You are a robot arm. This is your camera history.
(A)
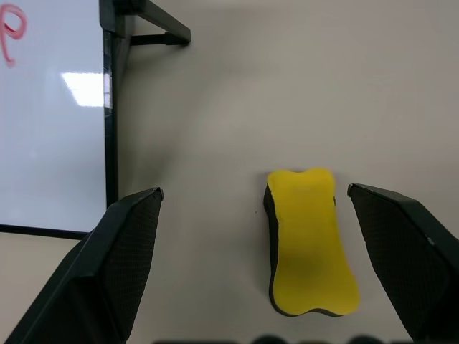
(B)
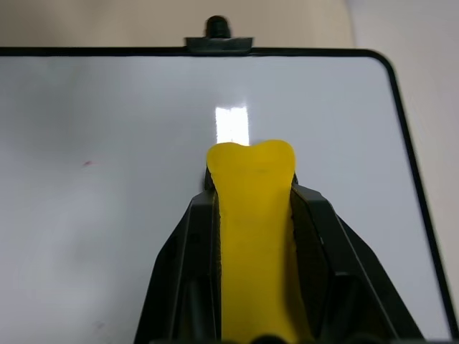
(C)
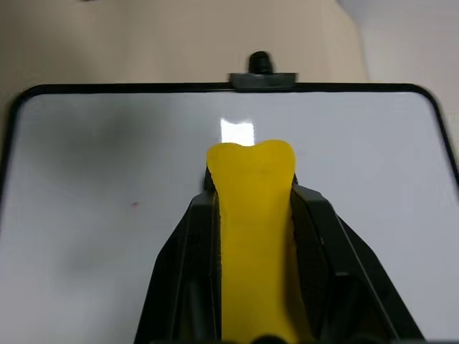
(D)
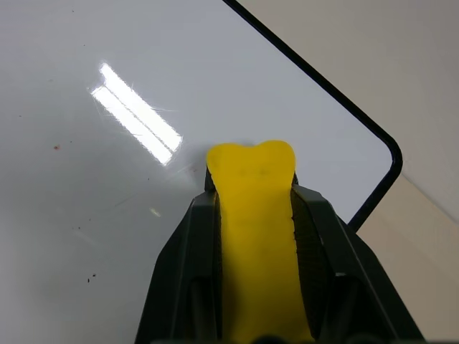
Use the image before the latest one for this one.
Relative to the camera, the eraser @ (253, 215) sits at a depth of 9.3 cm.
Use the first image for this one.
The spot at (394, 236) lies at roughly 7.6 cm from the camera.
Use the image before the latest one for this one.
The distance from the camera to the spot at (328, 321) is 6.7 cm.
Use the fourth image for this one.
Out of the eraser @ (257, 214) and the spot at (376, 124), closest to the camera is the eraser @ (257, 214).
